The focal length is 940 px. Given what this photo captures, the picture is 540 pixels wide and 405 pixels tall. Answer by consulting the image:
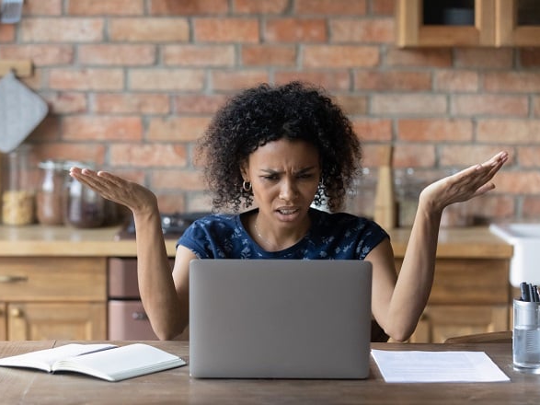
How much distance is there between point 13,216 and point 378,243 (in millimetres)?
1671

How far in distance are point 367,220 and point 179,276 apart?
481 mm

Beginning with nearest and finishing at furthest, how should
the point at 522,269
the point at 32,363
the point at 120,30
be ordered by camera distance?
the point at 32,363 → the point at 522,269 → the point at 120,30

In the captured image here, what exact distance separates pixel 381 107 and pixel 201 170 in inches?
27.9

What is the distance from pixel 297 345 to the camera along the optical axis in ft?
5.26

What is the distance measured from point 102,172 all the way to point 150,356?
37 cm

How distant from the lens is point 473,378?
1.65 m

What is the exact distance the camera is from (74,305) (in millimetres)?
3014

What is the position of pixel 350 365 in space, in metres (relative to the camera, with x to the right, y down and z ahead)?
(0.14, 0.28, 1.62)

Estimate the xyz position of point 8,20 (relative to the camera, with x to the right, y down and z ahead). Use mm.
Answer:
(-956, -665, 3447)

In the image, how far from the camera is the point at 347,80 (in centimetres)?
347

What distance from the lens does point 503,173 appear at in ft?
11.5

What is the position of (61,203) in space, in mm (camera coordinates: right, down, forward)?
(-748, 5, 3374)

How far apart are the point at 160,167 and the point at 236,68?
464 millimetres

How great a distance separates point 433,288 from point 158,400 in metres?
1.67

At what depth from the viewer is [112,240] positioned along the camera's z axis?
300cm

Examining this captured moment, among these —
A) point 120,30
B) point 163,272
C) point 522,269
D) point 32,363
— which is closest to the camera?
point 32,363

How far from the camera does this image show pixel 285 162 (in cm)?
207

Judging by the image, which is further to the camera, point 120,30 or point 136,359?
point 120,30

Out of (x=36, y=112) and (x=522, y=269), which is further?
(x=36, y=112)

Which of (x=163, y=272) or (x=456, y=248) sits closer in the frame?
(x=163, y=272)

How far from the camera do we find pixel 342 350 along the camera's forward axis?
1613 mm

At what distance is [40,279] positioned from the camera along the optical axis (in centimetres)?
301
